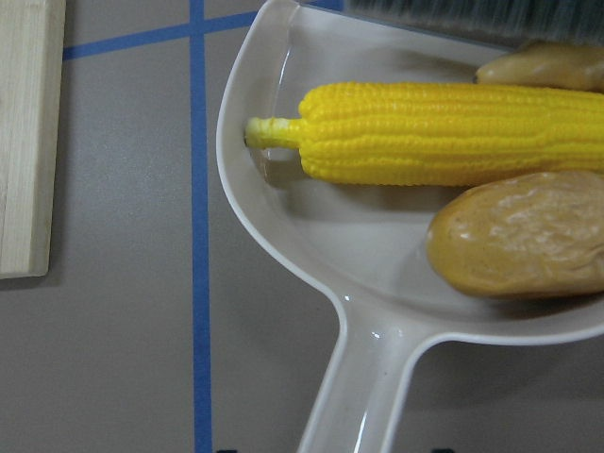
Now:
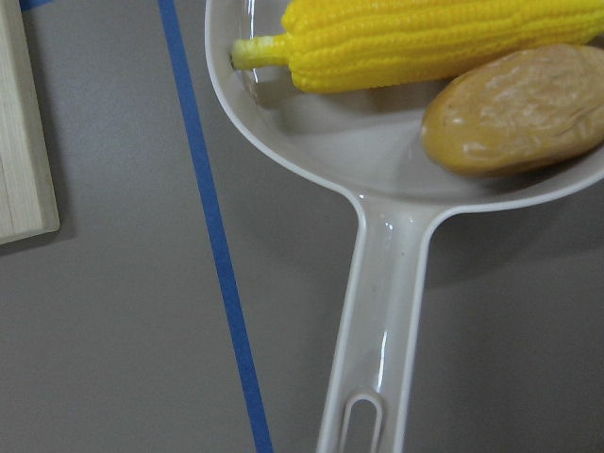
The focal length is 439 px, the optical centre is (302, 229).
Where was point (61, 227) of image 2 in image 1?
[49, 273]
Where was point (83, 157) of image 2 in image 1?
[86, 206]
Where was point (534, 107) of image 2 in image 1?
[549, 234]
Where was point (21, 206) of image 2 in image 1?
[13, 245]
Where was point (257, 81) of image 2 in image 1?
[269, 159]
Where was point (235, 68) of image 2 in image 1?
[247, 144]
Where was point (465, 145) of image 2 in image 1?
[470, 264]
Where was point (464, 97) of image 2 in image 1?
[475, 212]
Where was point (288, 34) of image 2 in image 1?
[303, 120]
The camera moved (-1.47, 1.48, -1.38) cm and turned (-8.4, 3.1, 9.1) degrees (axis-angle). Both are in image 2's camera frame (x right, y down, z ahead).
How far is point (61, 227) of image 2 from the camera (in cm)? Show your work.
Same point in image 1: (49, 273)
Lens distortion: small
Without the rotation = (49, 273) rotated by (8.4, -3.1, -9.1) degrees = (25, 251)
Shift in x = 25 - 61 = -36 px
Pixels from centre = 25 - 302 = -277 px
Depth = (focal length * move right - pixels from centre * move ahead) / shift = (439 * (-1.47) - (-277) * (-1.38)) / (-36) = (-645.33 - 382.26) / (-36) = -1027.59 / (-36) = 28.5 cm
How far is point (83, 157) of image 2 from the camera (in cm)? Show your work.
Same point in image 1: (86, 206)
Lens distortion: small
Without the rotation = (86, 206) rotated by (8.4, -3.1, -9.1) degrees = (46, 177)
Shift in x = 46 - 83 = -37 px
Pixels from centre = 46 - 302 = -256 px
Depth = (focal length * move right - pixels from centre * move ahead) / shift = (439 * (-1.47) - (-256) * (-1.38)) / (-37) = (-645.33 - 353.28) / (-37) = -998.61 / (-37) = 27.0 cm
